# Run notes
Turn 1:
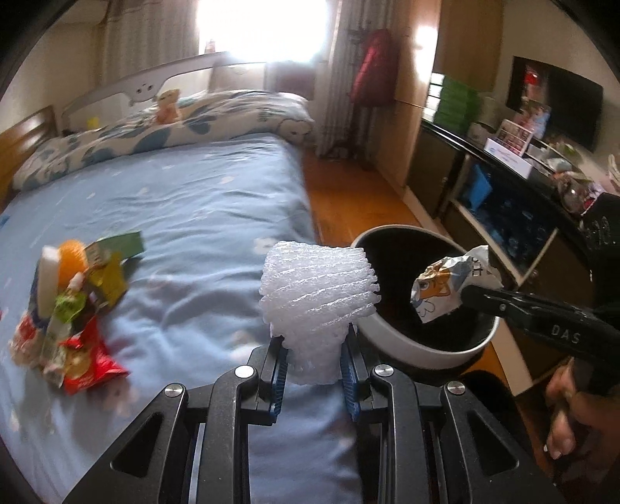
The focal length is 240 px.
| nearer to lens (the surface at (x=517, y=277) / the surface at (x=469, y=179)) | the surface at (x=517, y=277) |
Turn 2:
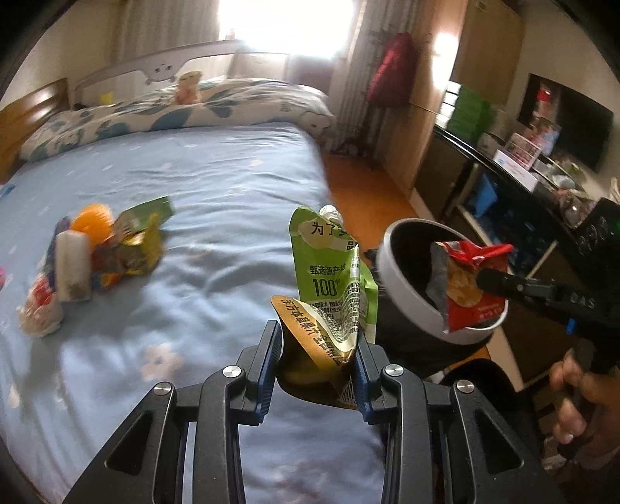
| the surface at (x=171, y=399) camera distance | 5.9 cm |
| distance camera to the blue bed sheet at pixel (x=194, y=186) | 48.6 cm |
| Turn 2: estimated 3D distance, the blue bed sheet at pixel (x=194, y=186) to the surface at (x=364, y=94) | 196.4 cm |
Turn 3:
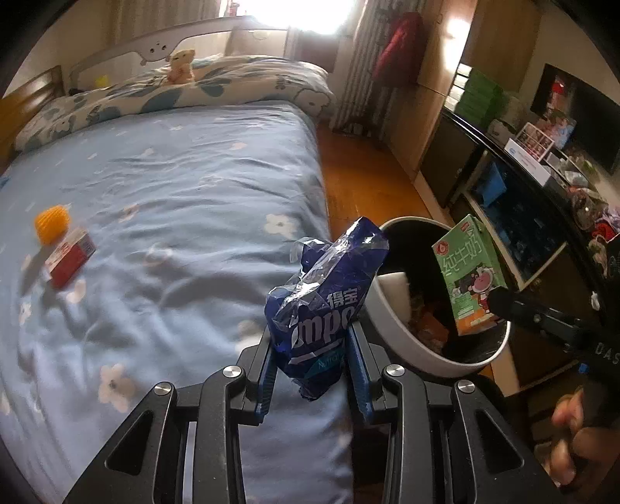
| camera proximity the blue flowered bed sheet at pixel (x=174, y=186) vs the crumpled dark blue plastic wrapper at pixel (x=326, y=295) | the crumpled dark blue plastic wrapper |
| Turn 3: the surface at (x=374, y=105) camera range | 172.3 cm |
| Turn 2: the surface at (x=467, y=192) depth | 111.2 cm |
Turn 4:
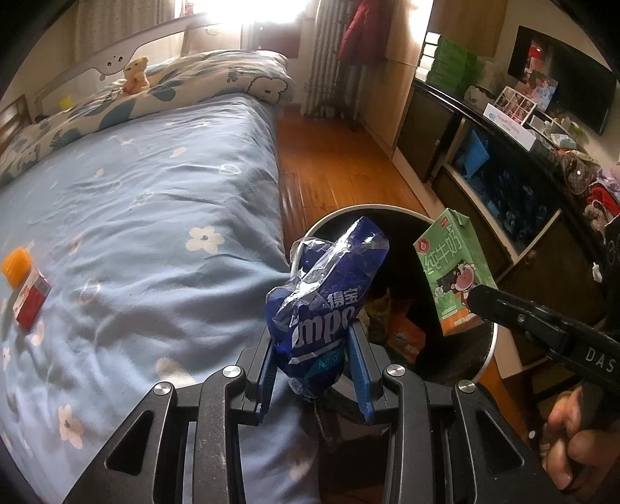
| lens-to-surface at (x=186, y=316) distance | 18.3 cm |
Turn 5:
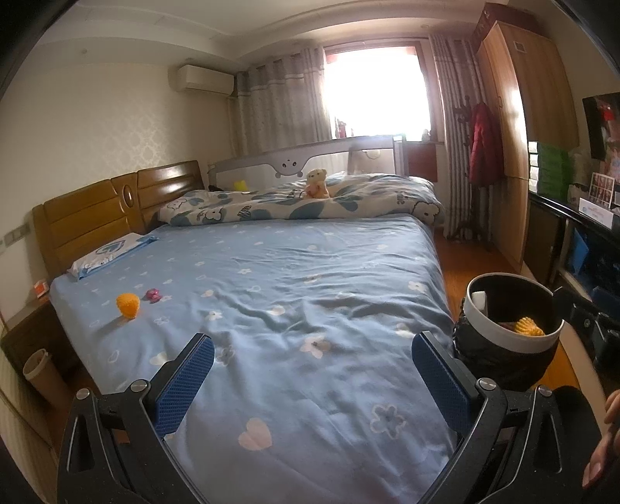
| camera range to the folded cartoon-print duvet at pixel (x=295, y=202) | 127.4 cm |
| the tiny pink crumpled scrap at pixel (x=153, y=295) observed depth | 58.1 cm |
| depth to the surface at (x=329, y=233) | 92.1 cm |
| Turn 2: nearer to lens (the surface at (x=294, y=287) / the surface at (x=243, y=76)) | the surface at (x=294, y=287) |
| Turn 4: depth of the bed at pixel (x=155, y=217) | 24.5 cm |
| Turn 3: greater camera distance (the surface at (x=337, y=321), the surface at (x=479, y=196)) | the surface at (x=479, y=196) |
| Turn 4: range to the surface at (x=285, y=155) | 133.3 cm |
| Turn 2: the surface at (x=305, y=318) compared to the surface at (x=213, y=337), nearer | the surface at (x=305, y=318) |
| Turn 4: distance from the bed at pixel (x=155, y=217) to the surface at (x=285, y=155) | 124.1 cm |
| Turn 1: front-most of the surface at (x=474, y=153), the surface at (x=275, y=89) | the surface at (x=474, y=153) |
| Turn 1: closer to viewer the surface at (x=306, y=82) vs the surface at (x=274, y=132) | the surface at (x=274, y=132) |
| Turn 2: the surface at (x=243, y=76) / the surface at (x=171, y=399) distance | 161.1 cm |
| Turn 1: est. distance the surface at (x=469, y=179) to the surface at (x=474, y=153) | 15.4 cm |
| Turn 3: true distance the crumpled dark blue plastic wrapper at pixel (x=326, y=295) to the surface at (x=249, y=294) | 14.6 cm |
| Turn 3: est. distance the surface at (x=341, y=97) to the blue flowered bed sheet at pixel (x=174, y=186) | 204.7 cm |
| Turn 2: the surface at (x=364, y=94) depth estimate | 171.8 cm |
